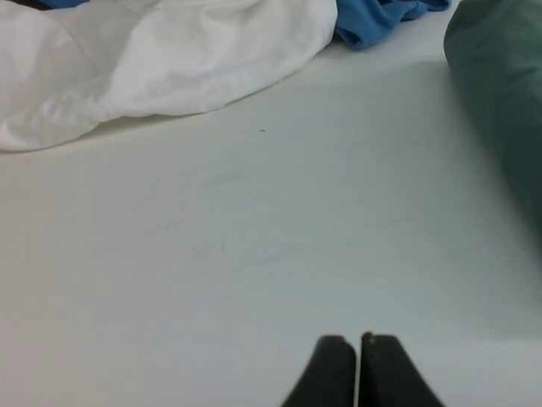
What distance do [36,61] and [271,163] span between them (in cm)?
19.0

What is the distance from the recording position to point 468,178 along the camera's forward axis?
34.3cm

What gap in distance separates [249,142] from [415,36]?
0.518ft

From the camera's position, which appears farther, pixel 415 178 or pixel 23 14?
pixel 23 14

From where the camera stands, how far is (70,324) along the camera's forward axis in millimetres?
303

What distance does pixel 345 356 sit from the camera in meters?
0.104

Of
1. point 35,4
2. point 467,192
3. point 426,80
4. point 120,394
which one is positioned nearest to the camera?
point 120,394

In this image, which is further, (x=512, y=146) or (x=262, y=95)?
(x=262, y=95)

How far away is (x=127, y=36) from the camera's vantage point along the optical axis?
429 mm

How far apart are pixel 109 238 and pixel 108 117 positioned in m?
0.091

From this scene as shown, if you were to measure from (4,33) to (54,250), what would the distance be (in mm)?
192

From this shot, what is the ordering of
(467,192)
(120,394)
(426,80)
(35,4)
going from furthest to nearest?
(35,4) → (426,80) → (467,192) → (120,394)

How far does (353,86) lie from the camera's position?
0.425m

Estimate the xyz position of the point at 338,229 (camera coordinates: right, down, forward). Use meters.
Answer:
(0.033, 0.013, 0.326)

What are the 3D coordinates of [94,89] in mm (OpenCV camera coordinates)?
(-102, -67, 411)

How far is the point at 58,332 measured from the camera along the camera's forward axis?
300 mm

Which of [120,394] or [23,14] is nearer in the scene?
[120,394]

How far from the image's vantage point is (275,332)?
282 mm

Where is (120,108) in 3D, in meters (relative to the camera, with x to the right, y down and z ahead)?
(-0.086, -0.055, 0.402)

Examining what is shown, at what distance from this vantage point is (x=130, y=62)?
0.415 m

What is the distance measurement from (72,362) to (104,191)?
0.112m

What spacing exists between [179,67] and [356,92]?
0.110 m

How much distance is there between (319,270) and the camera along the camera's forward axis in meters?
0.306
